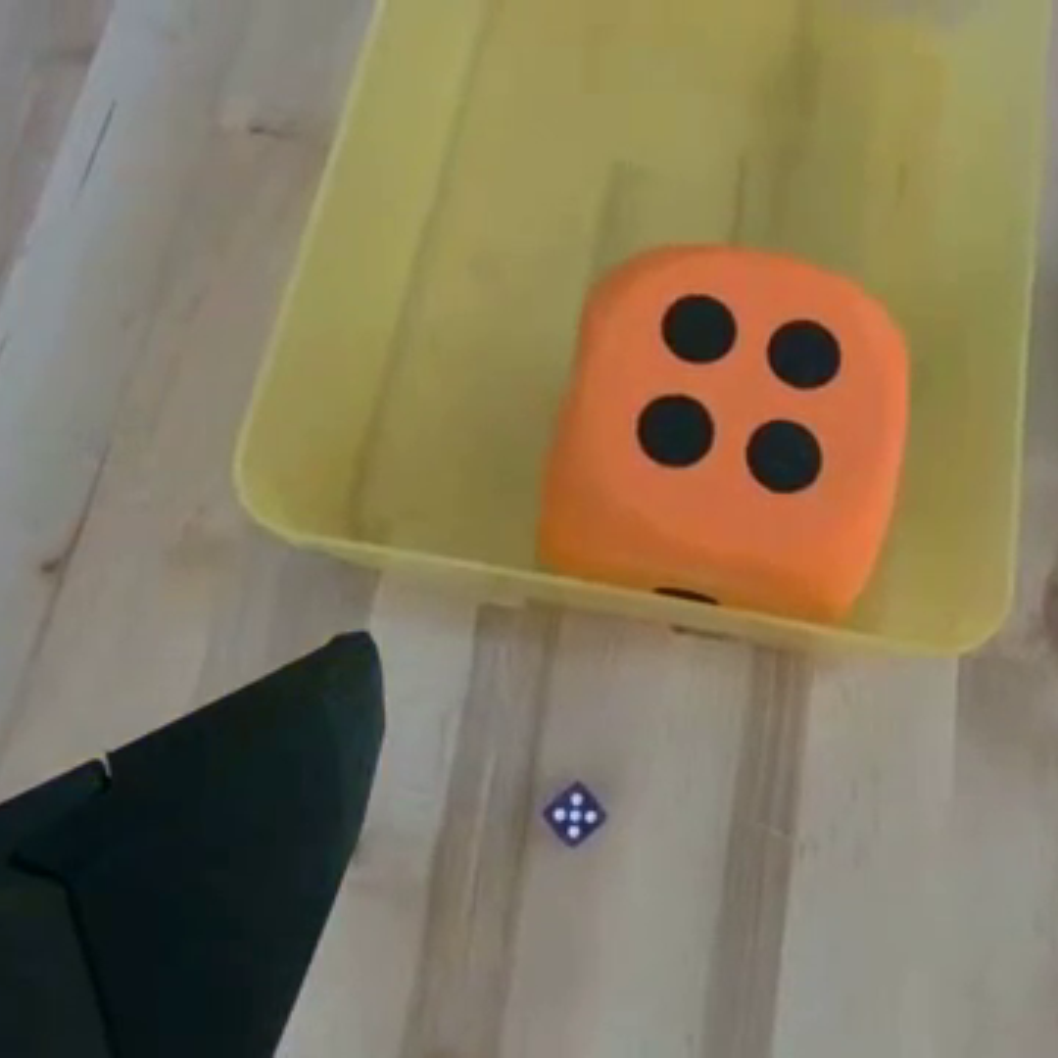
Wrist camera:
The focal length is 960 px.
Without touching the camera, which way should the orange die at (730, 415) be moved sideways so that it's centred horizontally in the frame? left
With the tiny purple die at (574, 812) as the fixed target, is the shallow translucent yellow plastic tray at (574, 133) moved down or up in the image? down
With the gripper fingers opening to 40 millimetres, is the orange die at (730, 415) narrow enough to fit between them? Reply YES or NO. NO
